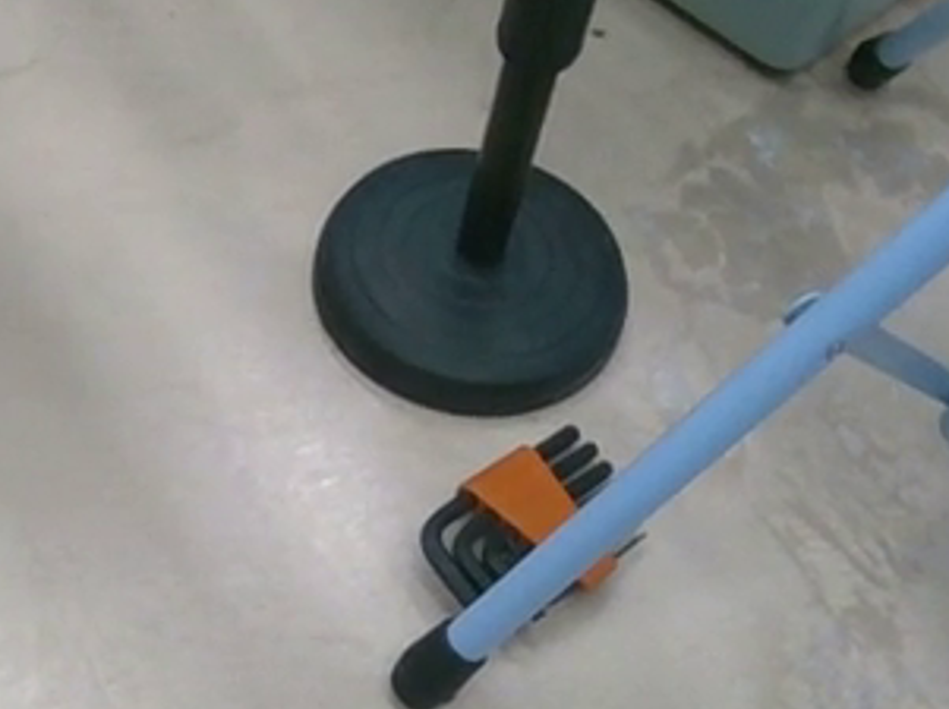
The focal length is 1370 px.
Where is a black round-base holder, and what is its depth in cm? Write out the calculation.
Location: (477, 341)
Edges: (320, 244), (622, 326)
Size in the image = √((622 - 320)² + (326 - 244)²) = 313 px
True size ≈ 10.6 cm
Depth = focal length × true size / size in the image = 1370 × 10.6 / 313 = 46.4 cm
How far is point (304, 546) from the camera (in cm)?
42.6
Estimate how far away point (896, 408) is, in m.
0.475
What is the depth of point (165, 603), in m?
0.412
